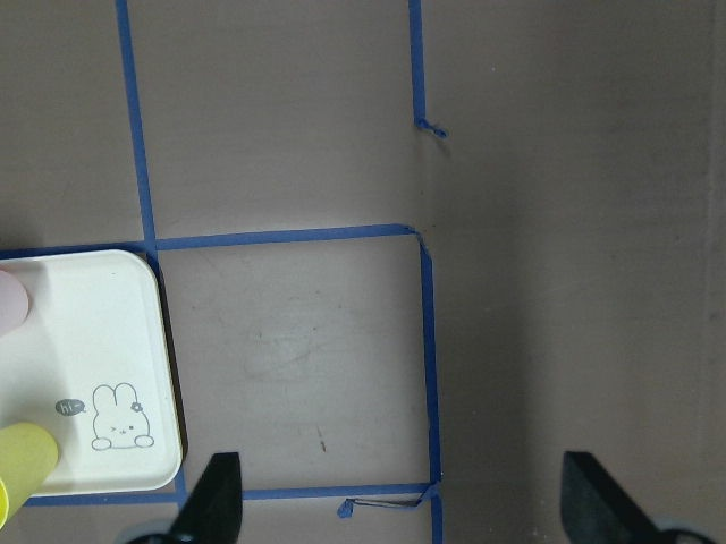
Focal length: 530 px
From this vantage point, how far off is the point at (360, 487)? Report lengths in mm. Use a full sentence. The camera sees the point at (360, 487) at a depth of 490 mm.
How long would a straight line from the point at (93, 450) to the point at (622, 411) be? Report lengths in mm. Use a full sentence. The point at (93, 450) and the point at (622, 411) sit about 487 mm from each other.
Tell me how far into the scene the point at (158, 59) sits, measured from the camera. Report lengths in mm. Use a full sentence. Measured from the camera, the point at (158, 59) is 438 mm away.
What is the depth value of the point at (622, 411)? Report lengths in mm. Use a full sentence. The point at (622, 411) appears at a camera distance of 470 mm.
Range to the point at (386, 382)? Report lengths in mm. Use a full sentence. As far as I can tell, the point at (386, 382) is 474 mm from the camera.
